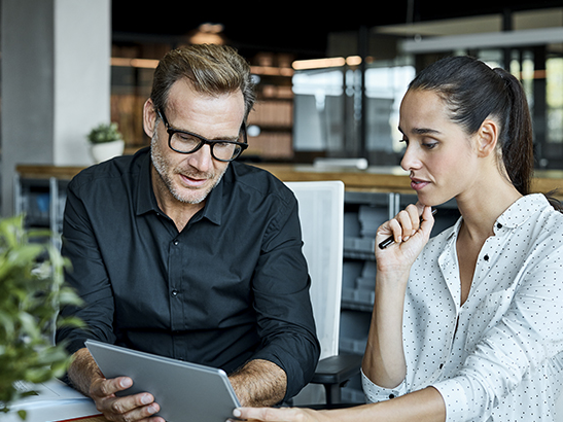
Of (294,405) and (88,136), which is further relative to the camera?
(88,136)

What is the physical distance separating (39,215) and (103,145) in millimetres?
595

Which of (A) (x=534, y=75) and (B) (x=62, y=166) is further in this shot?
(A) (x=534, y=75)

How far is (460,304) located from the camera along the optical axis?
1.50 meters

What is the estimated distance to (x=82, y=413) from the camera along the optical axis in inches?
47.1

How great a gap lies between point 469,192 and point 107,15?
149 inches

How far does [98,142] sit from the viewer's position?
4224 millimetres

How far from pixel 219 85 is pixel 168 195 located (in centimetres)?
29

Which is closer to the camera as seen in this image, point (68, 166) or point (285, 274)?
point (285, 274)

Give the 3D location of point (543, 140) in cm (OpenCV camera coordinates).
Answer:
(290, -78, 816)

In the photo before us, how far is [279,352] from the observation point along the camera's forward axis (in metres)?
1.47

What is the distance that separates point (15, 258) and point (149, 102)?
44.2 inches

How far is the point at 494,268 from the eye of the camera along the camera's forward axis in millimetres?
1442

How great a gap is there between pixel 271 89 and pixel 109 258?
838cm

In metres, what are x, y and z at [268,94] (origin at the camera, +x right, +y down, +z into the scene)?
(-0.18, -1.56, 9.82)

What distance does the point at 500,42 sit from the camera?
19.6ft

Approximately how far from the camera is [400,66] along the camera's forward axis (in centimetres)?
928

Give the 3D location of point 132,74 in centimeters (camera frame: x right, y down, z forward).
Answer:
(-179, -163, 875)

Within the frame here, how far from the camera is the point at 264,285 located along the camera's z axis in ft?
5.32

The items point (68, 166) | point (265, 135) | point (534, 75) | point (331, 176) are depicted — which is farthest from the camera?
point (265, 135)

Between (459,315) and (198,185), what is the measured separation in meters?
0.61

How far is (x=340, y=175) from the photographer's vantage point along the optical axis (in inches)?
111

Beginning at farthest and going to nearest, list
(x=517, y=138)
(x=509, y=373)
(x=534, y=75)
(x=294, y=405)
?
(x=534, y=75), (x=294, y=405), (x=517, y=138), (x=509, y=373)
